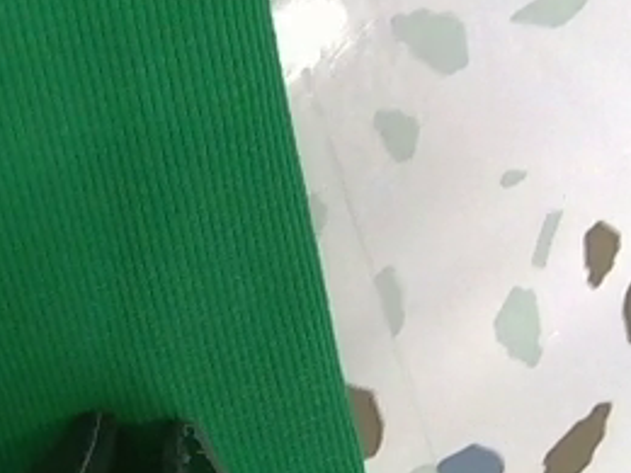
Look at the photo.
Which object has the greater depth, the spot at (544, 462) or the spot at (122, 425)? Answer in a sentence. Seen from the camera, of the spot at (544, 462) and the spot at (122, 425) the further one is the spot at (544, 462).
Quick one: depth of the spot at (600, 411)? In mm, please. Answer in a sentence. The estimated depth of the spot at (600, 411) from the camera is 200 mm.
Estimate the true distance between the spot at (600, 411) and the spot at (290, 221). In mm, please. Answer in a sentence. The Euclidean distance from the spot at (600, 411) to the spot at (290, 221) measures 88 mm.
